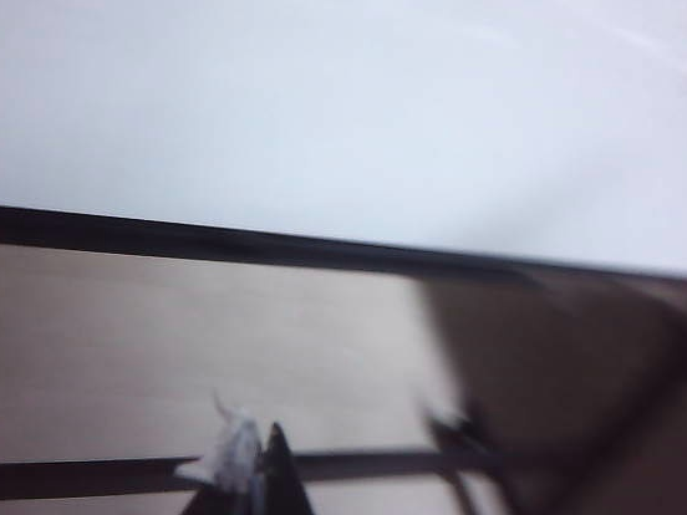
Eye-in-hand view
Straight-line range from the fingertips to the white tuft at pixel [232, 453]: 0.4 inches.
